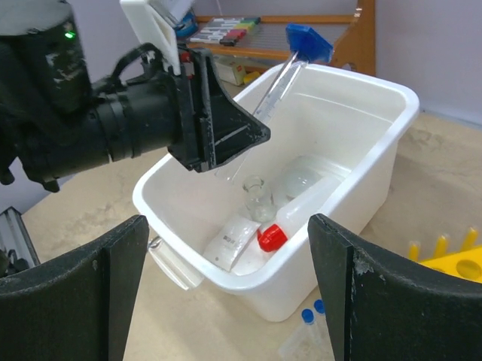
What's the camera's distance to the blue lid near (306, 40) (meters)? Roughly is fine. Approximately 0.31 metres.
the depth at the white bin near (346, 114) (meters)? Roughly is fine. Approximately 0.48 metres.
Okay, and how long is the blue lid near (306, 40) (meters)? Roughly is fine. Approximately 0.04 metres.
